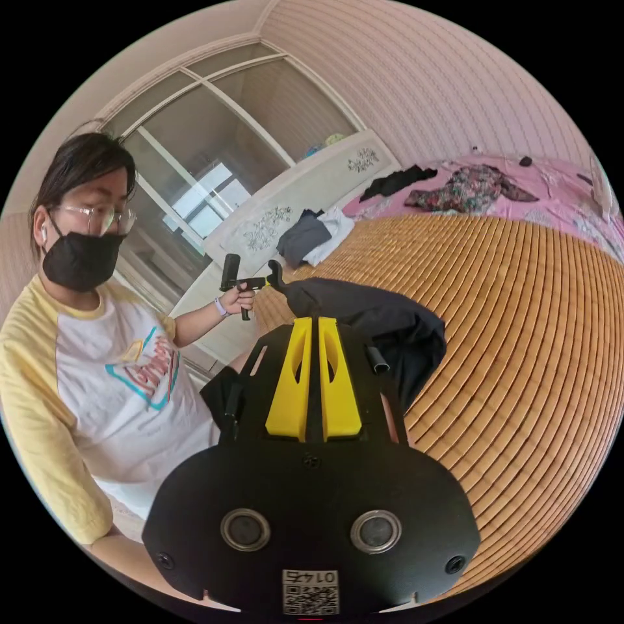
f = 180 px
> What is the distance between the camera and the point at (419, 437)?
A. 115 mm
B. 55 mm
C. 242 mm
C
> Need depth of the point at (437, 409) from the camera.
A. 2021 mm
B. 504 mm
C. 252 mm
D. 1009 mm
C
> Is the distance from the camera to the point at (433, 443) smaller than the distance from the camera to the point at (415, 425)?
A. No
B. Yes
B
